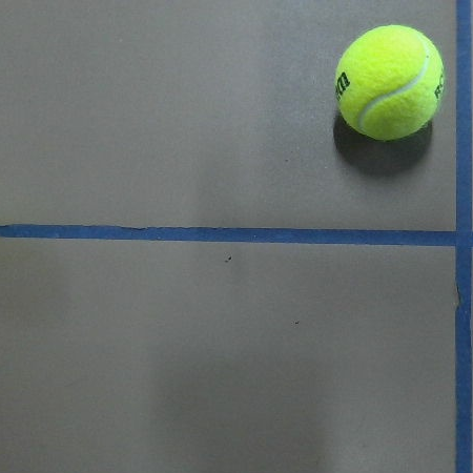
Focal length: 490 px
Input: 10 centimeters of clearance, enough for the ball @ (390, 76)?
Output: yes
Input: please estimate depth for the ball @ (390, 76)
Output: I'd estimate 277 millimeters.
